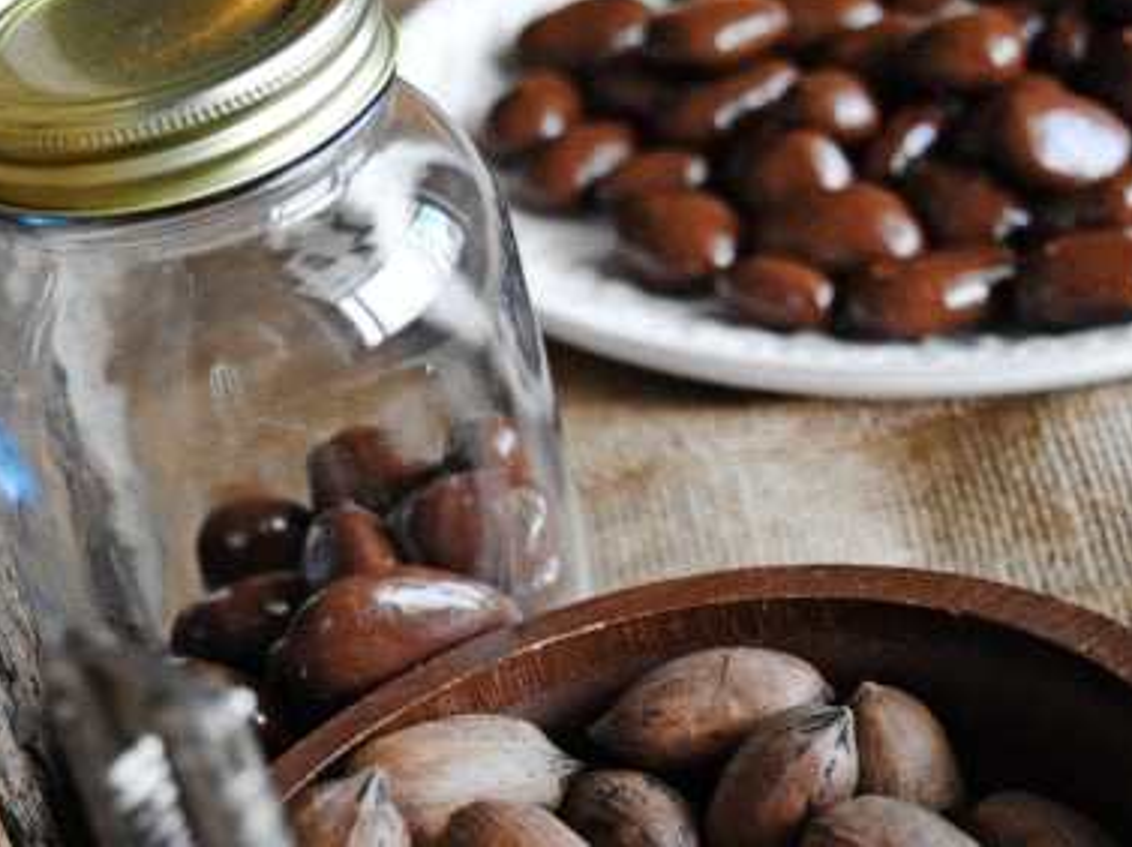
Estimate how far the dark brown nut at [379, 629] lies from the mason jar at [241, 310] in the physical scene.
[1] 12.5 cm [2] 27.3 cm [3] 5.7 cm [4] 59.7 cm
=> [3] 5.7 cm
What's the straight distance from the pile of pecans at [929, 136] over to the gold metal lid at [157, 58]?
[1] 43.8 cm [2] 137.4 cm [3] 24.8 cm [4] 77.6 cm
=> [3] 24.8 cm
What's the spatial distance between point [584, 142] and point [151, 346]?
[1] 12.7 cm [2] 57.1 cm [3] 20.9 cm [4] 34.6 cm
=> [3] 20.9 cm
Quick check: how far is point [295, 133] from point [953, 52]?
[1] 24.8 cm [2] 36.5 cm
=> [1] 24.8 cm
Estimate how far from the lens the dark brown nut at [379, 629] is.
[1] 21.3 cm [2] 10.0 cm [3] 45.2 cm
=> [3] 45.2 cm
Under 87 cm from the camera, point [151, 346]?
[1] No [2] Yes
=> [2] Yes
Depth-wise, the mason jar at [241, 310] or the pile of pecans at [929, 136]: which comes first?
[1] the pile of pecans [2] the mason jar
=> [2] the mason jar
